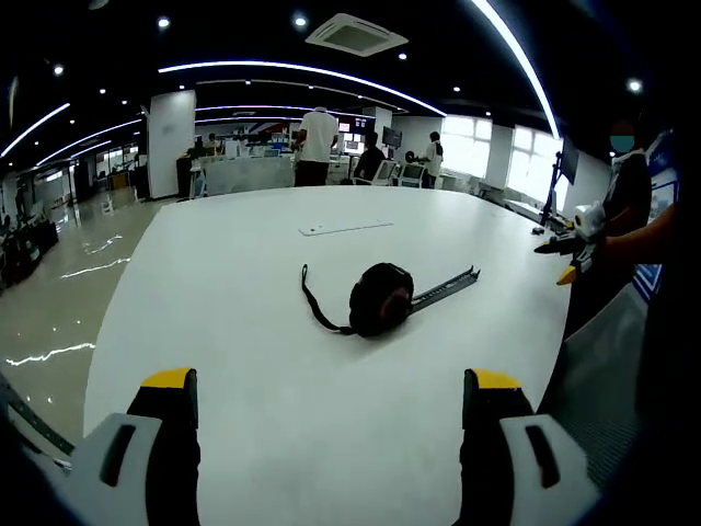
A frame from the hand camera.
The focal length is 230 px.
How far away does the spot at (482, 114) sit from the point where this was shot?
Answer: Depth: 416 centimeters.
Give me the range from the camera to the spot at (435, 339).
Answer: The depth is 30 centimeters.
What is the depth value of the tape measure seen at (379, 298)?
Answer: It's 26 centimeters away.
Depth reading at the spot at (415, 226)?
Answer: The depth is 77 centimeters.
Is the gap between the camera and the spot at (509, 171) smaller than 1000 centimeters?
Answer: yes
Which is nearer in depth, the spot at (284, 137) or the spot at (323, 126)?
Answer: Pretty sure it's the spot at (323, 126).
Quick check: how far is the tape measure seen at (379, 298) from the spot at (482, 114)?
Answer: My estimate is 672 centimeters.
Quick one: depth of the spot at (481, 170)?
Answer: Its depth is about 474 centimeters.
